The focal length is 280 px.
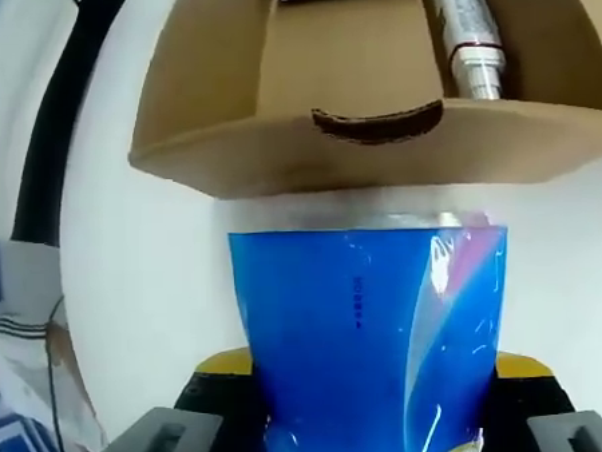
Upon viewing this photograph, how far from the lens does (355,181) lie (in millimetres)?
125

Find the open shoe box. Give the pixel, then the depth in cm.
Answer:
[377, 149], 7.6 cm

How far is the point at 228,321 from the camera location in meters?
0.17

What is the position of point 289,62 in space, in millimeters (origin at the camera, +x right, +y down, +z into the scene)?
(-12, -103, 158)

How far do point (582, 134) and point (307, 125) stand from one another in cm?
7.5

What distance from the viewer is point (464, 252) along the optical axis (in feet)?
0.21

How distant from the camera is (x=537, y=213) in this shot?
0.11 meters

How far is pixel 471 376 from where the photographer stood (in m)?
0.06

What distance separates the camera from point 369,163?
94 millimetres

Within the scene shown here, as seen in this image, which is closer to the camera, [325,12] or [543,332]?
[543,332]

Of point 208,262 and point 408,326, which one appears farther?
point 208,262

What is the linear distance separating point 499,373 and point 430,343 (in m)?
0.03

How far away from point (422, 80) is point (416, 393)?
0.15m

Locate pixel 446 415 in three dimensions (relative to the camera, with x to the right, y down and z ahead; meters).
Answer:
(0.040, 0.059, 0.063)

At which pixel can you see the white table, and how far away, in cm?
(150, 289), 18.8 cm

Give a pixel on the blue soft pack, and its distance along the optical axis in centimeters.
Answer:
(367, 363), 6.8 centimeters

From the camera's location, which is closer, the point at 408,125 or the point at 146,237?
the point at 408,125

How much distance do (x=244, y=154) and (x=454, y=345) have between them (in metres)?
0.08

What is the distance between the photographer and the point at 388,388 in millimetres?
67

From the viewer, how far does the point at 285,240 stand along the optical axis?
0.242ft
